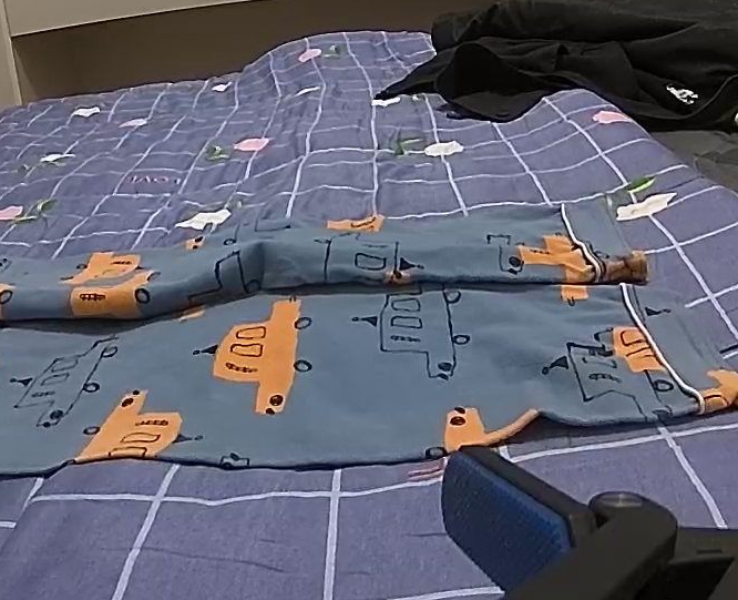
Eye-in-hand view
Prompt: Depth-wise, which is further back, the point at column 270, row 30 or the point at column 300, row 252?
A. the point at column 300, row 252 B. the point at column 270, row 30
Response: B

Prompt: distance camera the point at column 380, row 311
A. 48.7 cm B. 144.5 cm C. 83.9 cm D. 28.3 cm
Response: A

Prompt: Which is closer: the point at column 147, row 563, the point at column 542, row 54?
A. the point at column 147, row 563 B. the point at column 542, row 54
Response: A

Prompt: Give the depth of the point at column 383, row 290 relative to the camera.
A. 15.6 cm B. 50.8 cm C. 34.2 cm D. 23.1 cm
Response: B

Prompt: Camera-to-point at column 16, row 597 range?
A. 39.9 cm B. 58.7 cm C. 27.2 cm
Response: C

